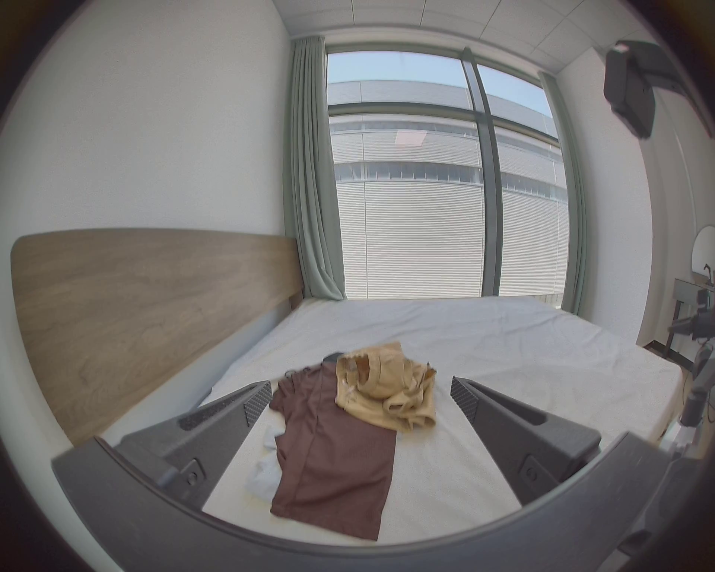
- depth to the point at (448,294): 1.6 m
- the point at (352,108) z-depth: 1.3 m
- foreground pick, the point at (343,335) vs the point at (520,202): The point at (343,335)
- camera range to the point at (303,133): 1.2 m
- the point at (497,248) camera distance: 1.4 m
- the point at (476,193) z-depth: 1.4 m
